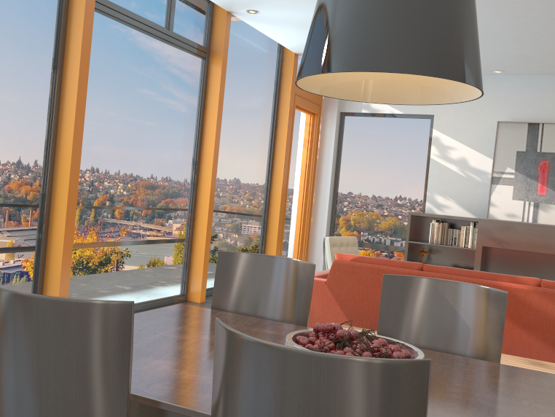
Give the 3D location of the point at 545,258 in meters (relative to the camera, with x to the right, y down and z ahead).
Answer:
(3.29, 0.61, 8.14)

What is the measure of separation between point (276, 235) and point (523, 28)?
392cm

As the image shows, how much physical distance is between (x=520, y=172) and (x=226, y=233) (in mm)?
3974

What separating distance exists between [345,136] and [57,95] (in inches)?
226

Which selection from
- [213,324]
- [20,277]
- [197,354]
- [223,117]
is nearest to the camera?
[197,354]

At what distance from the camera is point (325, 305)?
16.1 feet

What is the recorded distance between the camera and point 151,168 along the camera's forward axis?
6197 millimetres

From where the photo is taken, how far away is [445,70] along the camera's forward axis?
175 centimetres

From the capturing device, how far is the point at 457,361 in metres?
2.37

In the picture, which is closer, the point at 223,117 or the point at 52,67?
the point at 52,67

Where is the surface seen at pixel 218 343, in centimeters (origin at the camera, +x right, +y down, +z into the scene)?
(-13, 29, 140)

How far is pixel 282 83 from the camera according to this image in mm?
8712

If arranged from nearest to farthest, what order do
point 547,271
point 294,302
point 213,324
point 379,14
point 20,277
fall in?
point 379,14 < point 213,324 < point 294,302 < point 20,277 < point 547,271

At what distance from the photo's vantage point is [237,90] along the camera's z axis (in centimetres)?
768

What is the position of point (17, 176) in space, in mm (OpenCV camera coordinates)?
(-1906, -237, 4634)

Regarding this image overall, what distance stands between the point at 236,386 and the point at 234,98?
6.52m

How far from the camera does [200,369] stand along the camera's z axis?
193 centimetres

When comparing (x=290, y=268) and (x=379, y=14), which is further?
(x=290, y=268)

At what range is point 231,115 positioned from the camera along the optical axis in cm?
761

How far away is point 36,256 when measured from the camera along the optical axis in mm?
4881

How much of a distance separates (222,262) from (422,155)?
700 cm

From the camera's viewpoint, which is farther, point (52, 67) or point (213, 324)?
point (52, 67)

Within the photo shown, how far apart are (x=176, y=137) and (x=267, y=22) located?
177 cm
